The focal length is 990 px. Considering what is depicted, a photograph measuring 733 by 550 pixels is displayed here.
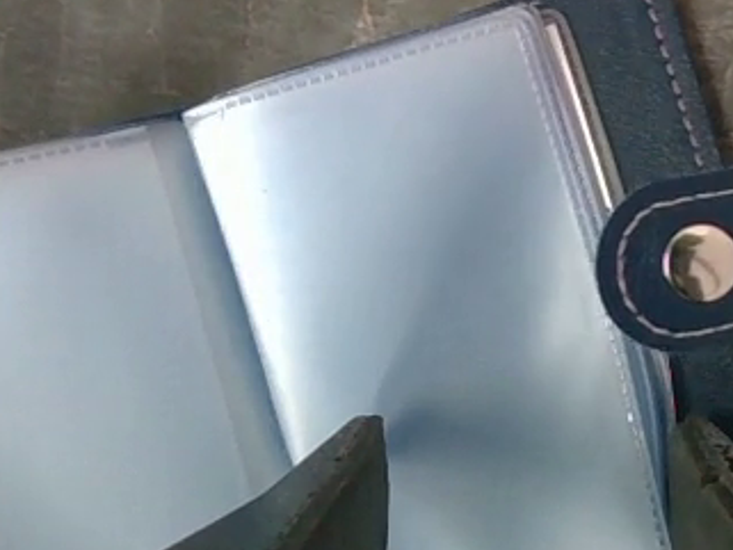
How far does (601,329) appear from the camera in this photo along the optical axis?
14.6 cm

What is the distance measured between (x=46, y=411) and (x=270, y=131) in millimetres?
54

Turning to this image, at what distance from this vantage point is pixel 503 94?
15.6 centimetres

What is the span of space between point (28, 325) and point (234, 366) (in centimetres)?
3.0

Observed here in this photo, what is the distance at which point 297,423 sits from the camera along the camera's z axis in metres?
0.158

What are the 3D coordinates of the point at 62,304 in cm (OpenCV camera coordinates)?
(-4.4, 0.5, 15.4)

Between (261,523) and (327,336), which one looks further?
(327,336)

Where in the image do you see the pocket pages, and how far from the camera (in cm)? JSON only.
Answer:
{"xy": [259, 322], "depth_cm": 16.1}

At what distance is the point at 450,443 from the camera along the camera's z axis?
0.151 meters

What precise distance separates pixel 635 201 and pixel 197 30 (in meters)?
0.099

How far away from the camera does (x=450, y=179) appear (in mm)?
154

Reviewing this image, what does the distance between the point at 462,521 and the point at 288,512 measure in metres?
0.052

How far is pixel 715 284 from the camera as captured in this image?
130 millimetres

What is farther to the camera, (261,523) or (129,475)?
(129,475)

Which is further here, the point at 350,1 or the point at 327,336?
the point at 350,1

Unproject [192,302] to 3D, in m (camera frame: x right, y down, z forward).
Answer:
(-0.026, 0.004, 0.160)

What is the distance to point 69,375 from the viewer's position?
153mm

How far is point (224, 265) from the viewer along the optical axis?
162mm
